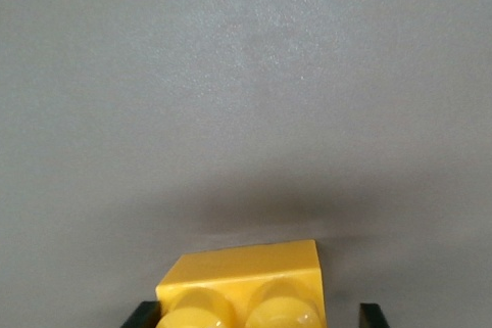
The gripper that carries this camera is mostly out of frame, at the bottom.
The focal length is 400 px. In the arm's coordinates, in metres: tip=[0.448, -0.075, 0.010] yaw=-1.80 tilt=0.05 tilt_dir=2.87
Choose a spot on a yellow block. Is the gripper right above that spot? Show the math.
Yellow block: pixel (252, 299)
Spot straight below the gripper: (261, 316)
Gap right in the image ≈ -0.001 m
Gap up in the image ≈ 0.016 m
Image right, in the arm's axes = (cos(yaw), sin(yaw)) = (cos(-1.80), sin(-1.80)) = (-0.227, -0.974)
Image up, in the arm's axes = (-sin(yaw), cos(yaw)) = (0.974, -0.227)
Move = gap right × image right + gap up × image up = -0.001 × (-0.227, -0.974) + 0.016 × (0.974, -0.227) = (0.016, -0.003) m
New position = tip + move = (0.448, -0.075) + (0.016, -0.003) = (0.464, -0.078) m
Length of the move = √(0.016² + (-0.003)²) = 0.016 m
Lined up (within 0.02 m)? 0.016 < 0.02, so yes
